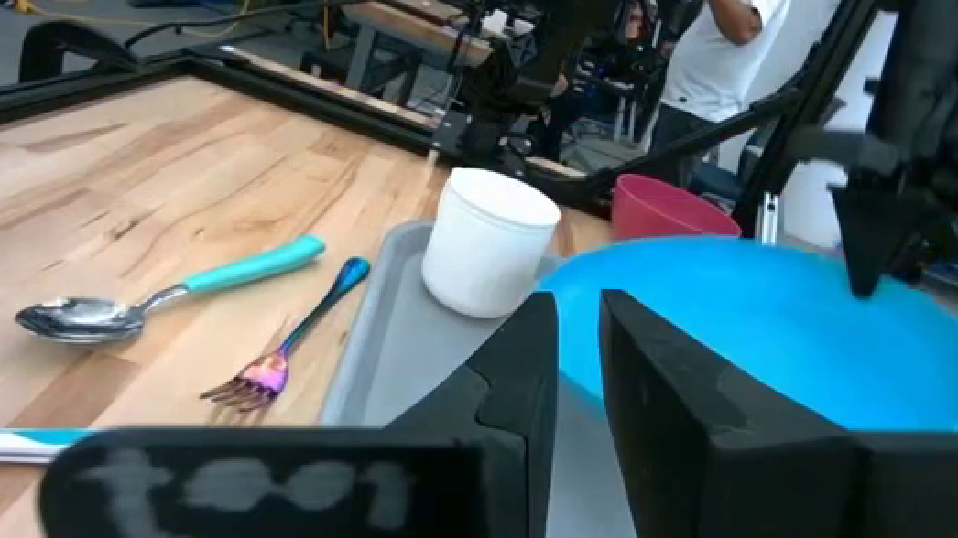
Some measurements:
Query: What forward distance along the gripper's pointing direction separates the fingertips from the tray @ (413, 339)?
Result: 0.248 meters.
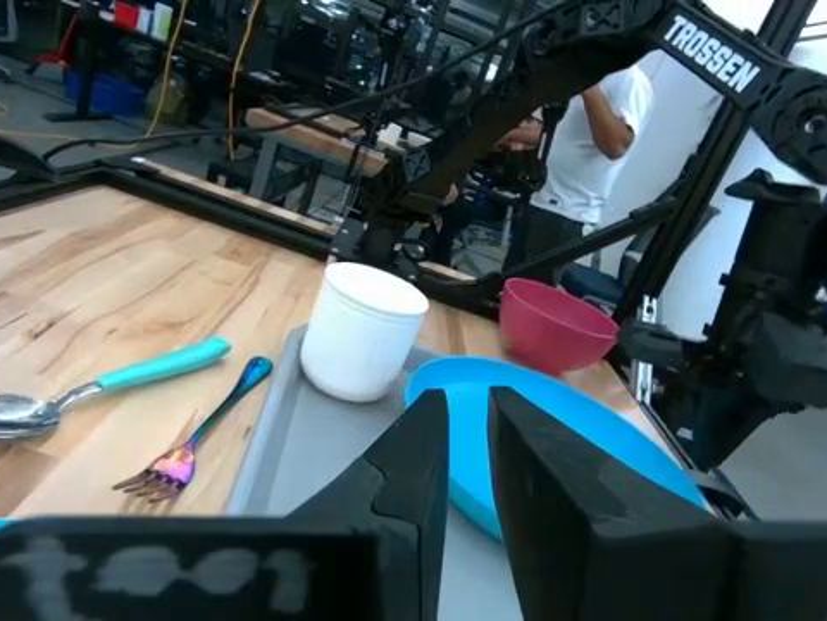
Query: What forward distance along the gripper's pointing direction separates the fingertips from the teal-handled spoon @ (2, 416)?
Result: 0.155 meters.
